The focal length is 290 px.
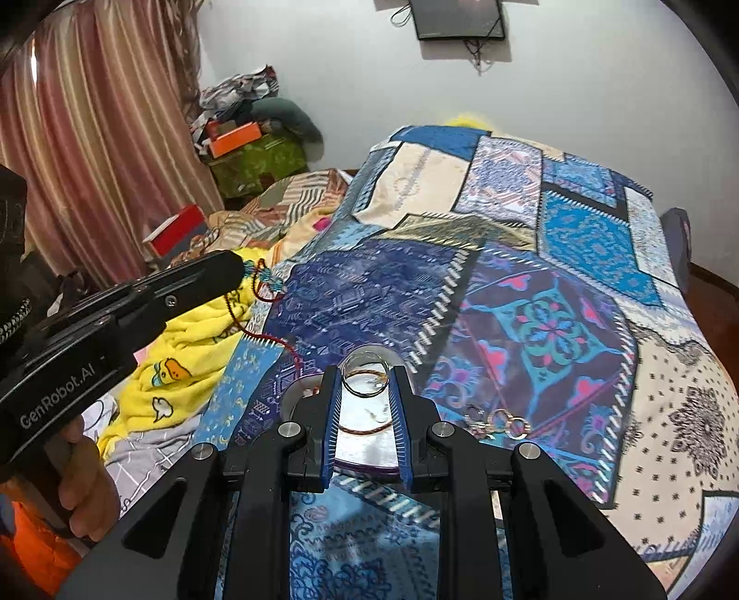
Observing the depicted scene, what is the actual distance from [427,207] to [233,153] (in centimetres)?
126.6

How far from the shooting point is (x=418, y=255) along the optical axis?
0.30 metres

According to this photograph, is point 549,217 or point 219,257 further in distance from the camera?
point 549,217

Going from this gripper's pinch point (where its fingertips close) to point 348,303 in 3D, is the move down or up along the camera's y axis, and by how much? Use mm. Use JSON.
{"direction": "up", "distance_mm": 38}

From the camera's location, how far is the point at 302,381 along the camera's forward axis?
202mm

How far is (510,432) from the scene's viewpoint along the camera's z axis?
0.607 ft

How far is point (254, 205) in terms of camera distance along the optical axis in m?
1.06

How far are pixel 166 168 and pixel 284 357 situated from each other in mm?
1736

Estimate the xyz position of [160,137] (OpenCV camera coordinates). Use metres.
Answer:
(-1.211, -1.015, 1.182)

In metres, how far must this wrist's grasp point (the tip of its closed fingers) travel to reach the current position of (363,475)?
0.10

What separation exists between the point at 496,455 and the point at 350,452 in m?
0.12

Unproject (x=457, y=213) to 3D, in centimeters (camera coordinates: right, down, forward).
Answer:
(17.7, -16.8, 48.4)

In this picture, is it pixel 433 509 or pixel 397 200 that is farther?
pixel 397 200

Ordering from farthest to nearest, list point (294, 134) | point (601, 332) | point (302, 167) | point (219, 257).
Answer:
point (302, 167), point (294, 134), point (601, 332), point (219, 257)

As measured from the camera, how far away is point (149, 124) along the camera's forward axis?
3.569 ft

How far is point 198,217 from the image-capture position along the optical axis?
105.0cm

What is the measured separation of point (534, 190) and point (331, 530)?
25.10 inches

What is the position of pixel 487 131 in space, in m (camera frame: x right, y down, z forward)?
(0.336, -0.460, 0.597)

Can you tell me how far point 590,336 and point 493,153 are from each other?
0.54 meters

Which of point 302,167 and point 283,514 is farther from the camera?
point 302,167

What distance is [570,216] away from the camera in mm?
433

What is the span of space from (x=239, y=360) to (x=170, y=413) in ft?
0.61

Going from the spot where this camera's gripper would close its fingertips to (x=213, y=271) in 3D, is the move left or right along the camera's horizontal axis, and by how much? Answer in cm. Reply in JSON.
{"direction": "left", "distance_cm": 6.2}

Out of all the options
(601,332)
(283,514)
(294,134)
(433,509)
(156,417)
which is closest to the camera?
(283,514)

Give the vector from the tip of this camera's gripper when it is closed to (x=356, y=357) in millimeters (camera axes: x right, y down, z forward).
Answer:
(-4, 3, 87)

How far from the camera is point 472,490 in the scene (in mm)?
53

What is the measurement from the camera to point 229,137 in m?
1.17
